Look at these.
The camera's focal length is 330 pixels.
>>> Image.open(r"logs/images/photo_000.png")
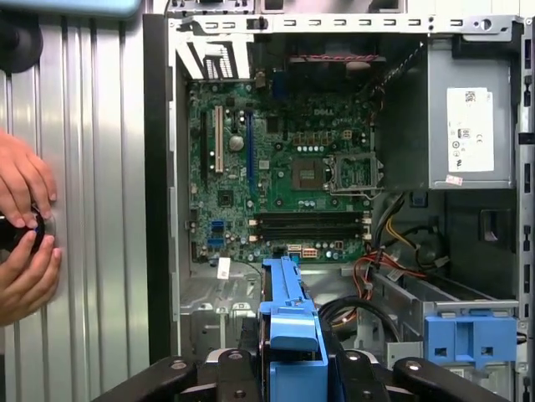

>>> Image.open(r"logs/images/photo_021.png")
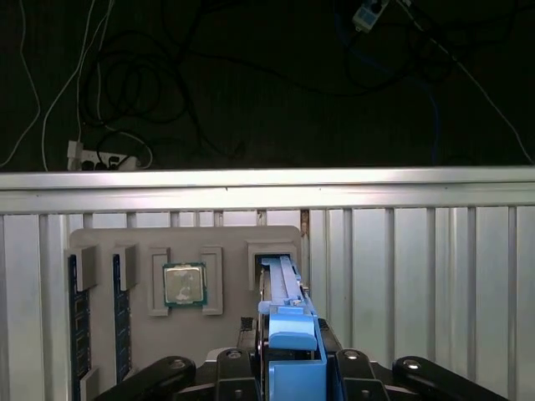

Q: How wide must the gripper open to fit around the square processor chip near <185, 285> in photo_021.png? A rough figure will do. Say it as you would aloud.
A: Thirty-six millimetres
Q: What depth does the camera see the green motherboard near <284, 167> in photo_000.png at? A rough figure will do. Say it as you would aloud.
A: Four hundred forty-five millimetres
